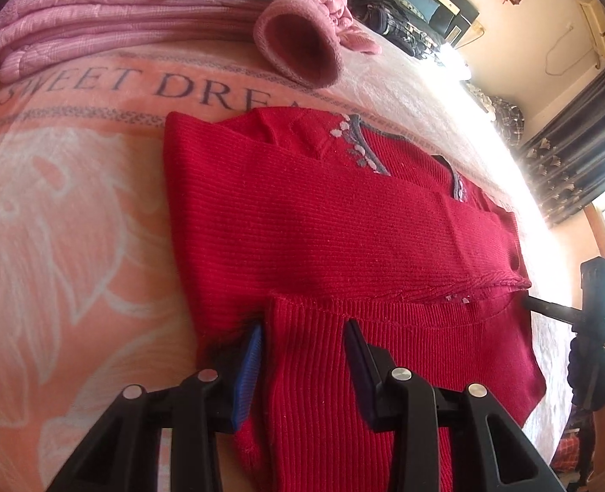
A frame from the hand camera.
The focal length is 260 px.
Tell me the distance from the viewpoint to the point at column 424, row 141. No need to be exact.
about 33 cm
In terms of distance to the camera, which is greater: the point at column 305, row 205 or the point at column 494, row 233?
the point at column 494, row 233
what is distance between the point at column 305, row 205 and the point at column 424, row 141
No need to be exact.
about 28 cm
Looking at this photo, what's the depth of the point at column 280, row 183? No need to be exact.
about 16 cm
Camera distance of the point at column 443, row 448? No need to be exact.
about 12 cm
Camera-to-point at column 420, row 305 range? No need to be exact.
about 17 cm
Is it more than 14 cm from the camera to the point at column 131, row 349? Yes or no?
no
